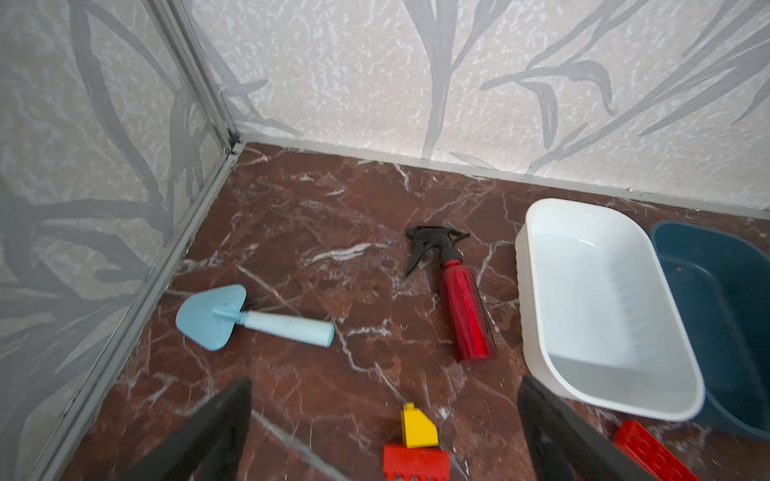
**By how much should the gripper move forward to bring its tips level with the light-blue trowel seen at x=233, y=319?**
18.5cm

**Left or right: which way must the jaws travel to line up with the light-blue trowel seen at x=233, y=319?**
left

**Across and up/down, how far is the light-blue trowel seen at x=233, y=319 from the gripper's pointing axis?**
left: 17.3cm and down: 13.3cm

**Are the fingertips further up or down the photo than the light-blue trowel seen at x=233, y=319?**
down

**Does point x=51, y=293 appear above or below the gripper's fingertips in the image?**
above

